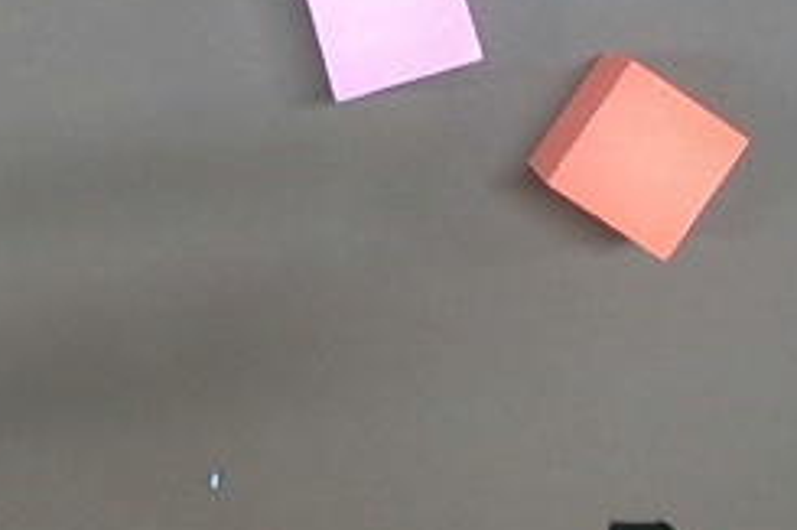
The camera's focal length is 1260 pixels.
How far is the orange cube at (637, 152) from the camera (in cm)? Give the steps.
Real span ≈ 6.2 cm
Edges: (593, 217), (680, 91)
Span in the image = √((680 - 593)² + (217 - 91)²) = 153 px
Depth = focal length · real span / span in the image = 1260 · 6.2 / 153 = 51.1 cm
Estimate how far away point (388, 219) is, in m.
0.580
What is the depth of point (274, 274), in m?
0.584
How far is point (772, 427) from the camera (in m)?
0.582
